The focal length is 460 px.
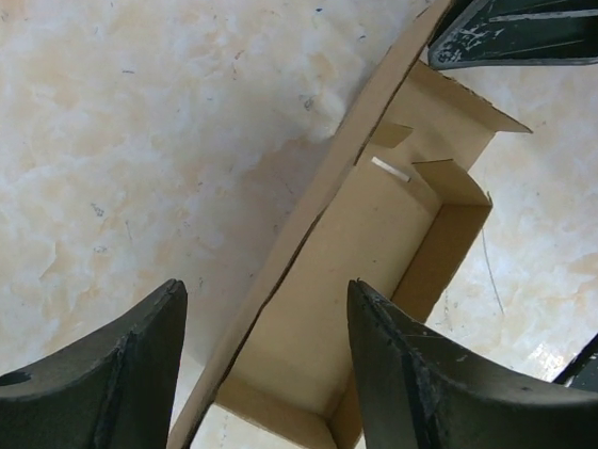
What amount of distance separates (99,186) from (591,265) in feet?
1.14

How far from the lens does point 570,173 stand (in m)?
0.34

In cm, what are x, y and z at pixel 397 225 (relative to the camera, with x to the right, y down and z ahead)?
(6.6, 0.1, 32.0)

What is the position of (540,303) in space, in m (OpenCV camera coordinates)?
(0.171, 0.056, 0.338)

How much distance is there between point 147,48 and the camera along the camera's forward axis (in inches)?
11.46

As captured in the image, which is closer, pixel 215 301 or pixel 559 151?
pixel 215 301

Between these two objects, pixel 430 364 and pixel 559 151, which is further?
pixel 559 151

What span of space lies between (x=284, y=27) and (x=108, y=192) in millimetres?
158

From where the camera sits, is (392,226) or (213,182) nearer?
(213,182)

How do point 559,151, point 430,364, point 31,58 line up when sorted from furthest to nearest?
point 559,151 → point 31,58 → point 430,364

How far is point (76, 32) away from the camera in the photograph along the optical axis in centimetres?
28.3

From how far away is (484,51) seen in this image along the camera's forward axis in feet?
0.79

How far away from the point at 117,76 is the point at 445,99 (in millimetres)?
217

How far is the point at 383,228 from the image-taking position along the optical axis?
31.9cm

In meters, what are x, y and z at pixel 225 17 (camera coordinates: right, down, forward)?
(-0.049, -0.135, 0.299)

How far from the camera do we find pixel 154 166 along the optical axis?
0.958ft

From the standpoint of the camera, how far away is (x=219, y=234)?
30.0 centimetres

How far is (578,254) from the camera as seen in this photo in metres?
0.34

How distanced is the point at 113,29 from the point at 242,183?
0.13 meters

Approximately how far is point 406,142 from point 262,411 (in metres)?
0.20

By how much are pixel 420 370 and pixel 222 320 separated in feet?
0.76

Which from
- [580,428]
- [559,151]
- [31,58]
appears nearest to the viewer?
[580,428]

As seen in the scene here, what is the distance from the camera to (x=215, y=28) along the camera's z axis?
0.30 metres
